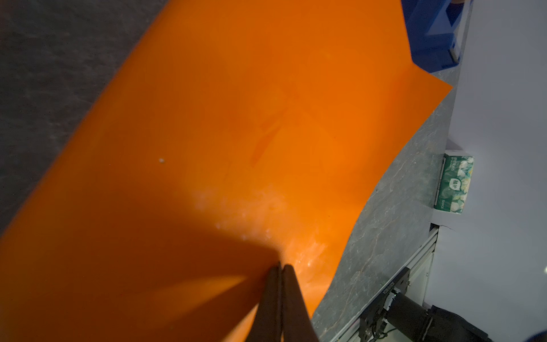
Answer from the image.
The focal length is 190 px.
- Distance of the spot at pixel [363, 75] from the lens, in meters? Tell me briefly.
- I'd estimate 0.091 metres.
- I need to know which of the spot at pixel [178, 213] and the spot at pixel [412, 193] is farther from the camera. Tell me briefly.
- The spot at pixel [412, 193] is further.
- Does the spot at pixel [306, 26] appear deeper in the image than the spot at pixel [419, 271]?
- Nope
